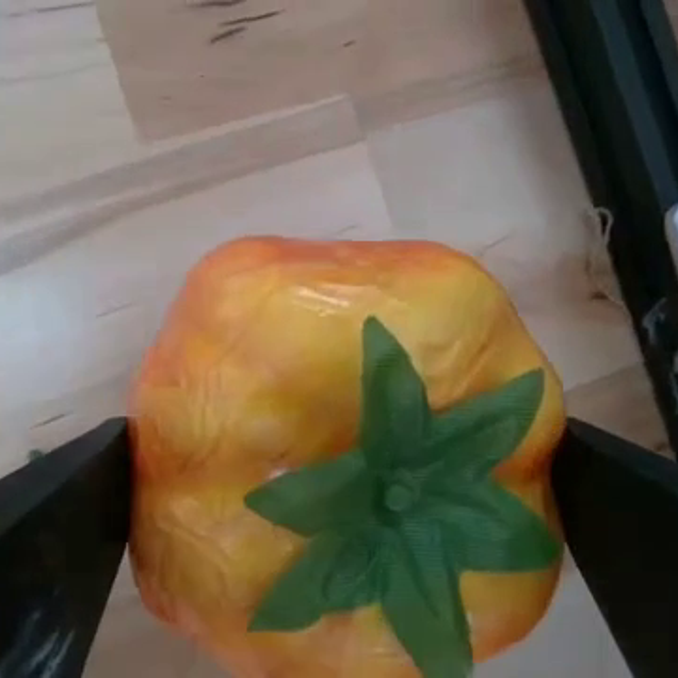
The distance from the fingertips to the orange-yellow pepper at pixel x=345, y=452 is 0.021 meters.
